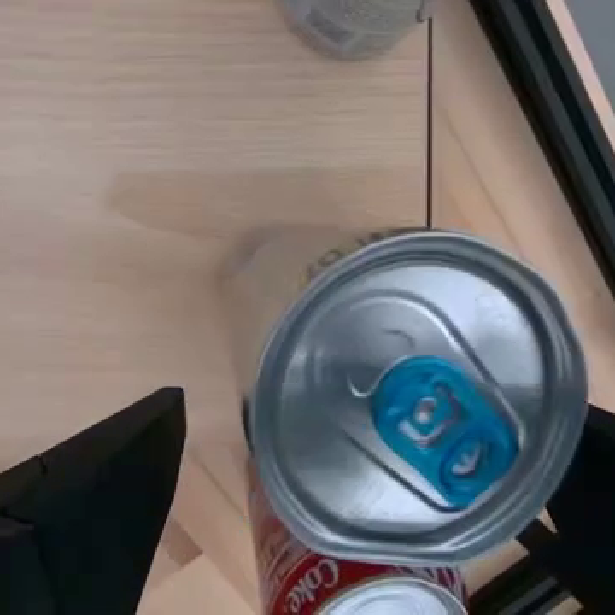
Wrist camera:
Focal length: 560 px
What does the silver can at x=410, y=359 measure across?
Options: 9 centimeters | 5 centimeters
5 centimeters
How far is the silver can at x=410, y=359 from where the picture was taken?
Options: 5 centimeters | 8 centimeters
8 centimeters
